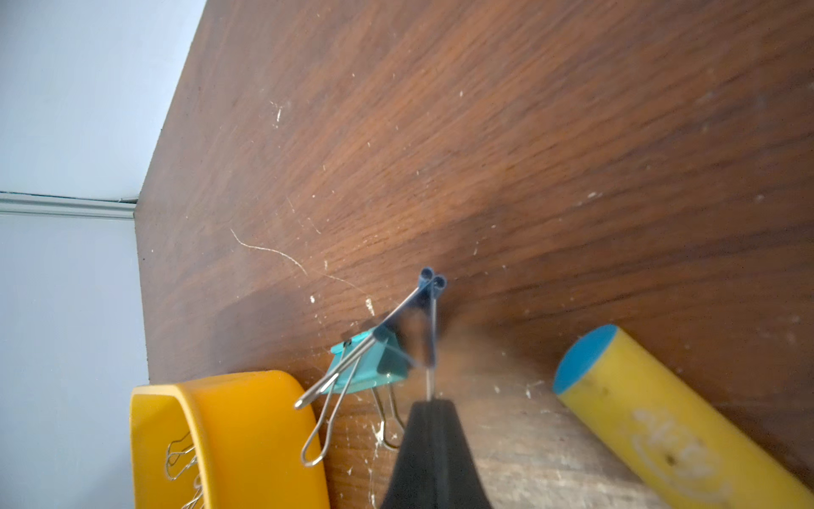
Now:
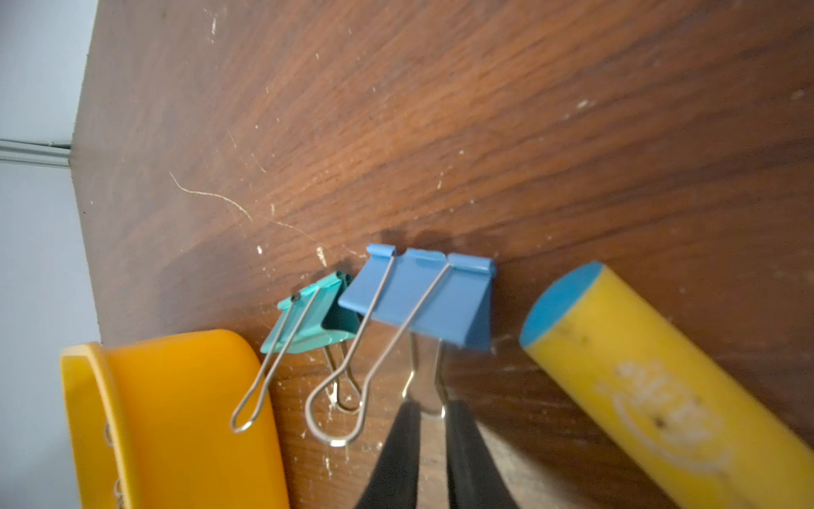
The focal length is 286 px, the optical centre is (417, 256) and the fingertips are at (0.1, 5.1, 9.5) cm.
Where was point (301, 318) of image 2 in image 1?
[357, 363]
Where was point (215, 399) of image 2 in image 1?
[275, 435]
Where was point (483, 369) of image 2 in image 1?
[520, 411]
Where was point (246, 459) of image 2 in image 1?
[299, 493]
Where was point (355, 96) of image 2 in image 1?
[402, 177]
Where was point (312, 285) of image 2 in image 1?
[363, 332]
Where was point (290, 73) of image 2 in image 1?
[344, 156]
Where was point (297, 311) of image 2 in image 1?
[352, 357]
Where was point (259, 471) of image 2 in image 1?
[310, 506]
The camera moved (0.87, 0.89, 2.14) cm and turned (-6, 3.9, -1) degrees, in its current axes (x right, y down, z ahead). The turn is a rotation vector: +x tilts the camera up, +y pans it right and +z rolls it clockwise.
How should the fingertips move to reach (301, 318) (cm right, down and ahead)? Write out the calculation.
Match in image 1: (357, 363)
Lens distortion: small
With the camera's turn undone = (357, 363) rotated by (6, -3.9, 1) degrees = (337, 330)
Parallax in x = 337 - 301 = 36 px
Pixels from centre = 337 - 417 = -80 px
Depth = (focal length * move right - pixels from centre * move ahead) / parallax = (286 * 0.87 - (-80) * 2.14) / 36 = (248.82 - (-171.2)) / 36 = 420.02 / 36 = 11.7 cm
Right of the camera = (x - centre x) * depth / focal length = (301 - 417) * 11.7 / 286 = -4.7 cm
Down from the camera = (y - centre y) * depth / focal length = (318 - 256) * 11.7 / 286 = 2.5 cm
Offset = (right, down, depth) - fingertips = (-4.7, 2.5, 11.7) - (0.1, 5.1, 9.5) = (-4.8, -2.6, 2.2) cm
If I closed now, would that point be between the fingertips? no
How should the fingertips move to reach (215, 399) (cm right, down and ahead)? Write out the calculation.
Match in image 1: (275, 435)
Lens distortion: small
With the camera's turn undone = (275, 435) rotated by (6, -3.9, 1) degrees = (256, 399)
Parallax in x = 256 - 215 = 41 px
Pixels from centre = 256 - 417 = -161 px
Depth = (focal length * move right - pixels from centre * move ahead) / parallax = (286 * 0.87 - (-161) * 2.14) / 41 = (248.82 - (-344.54)) / 41 = 593.36 / 41 = 14.5 cm
Right of the camera ~ -10.3 cm
Down from the camera ~ 6.8 cm
Offset = (right, down, depth) - fingertips = (-10.3, 6.8, 14.5) - (0.1, 5.1, 9.5) = (-10.4, 1.7, 5.0) cm
If I closed now, would that point be between the fingertips? no
